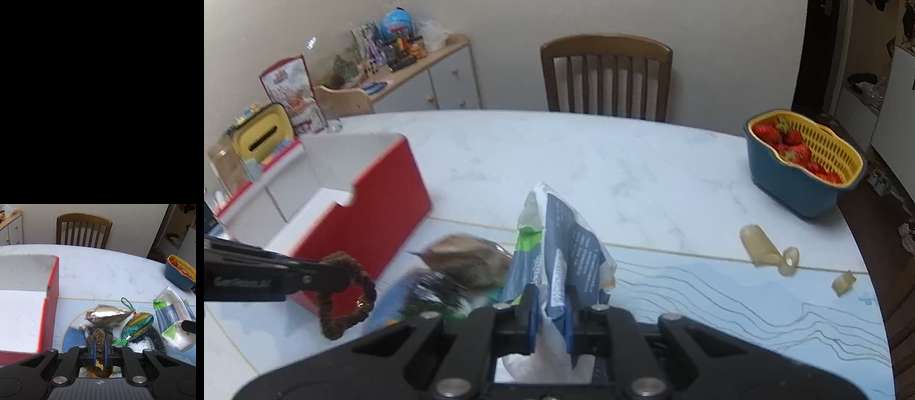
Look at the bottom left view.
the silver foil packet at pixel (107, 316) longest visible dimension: 0.079 m
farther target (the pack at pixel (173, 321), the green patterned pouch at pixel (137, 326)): the green patterned pouch
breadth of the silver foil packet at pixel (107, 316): 0.044 m
